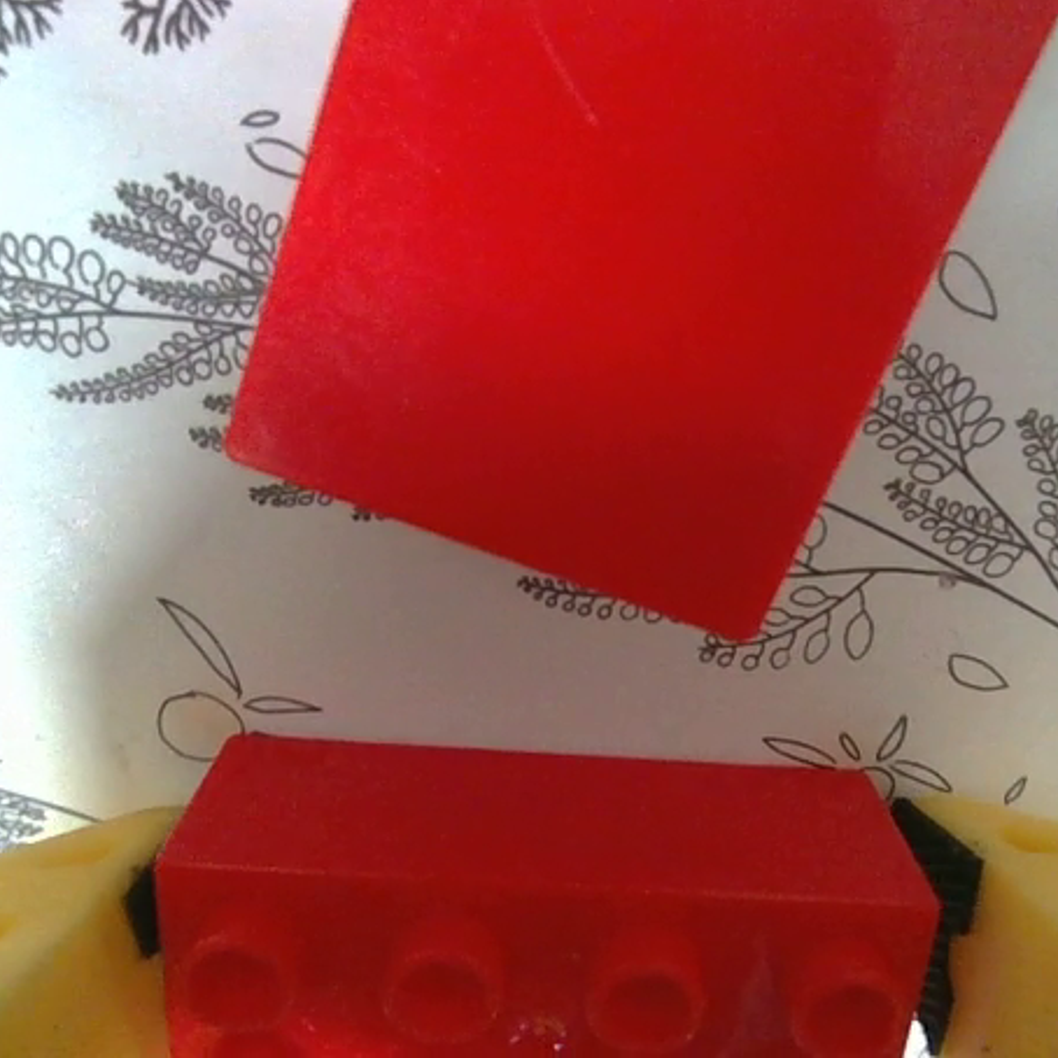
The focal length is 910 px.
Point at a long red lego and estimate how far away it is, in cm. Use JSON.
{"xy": [369, 900], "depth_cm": 7.3}
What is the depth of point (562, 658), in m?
0.09
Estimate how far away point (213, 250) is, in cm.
7.6
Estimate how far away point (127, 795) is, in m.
0.09
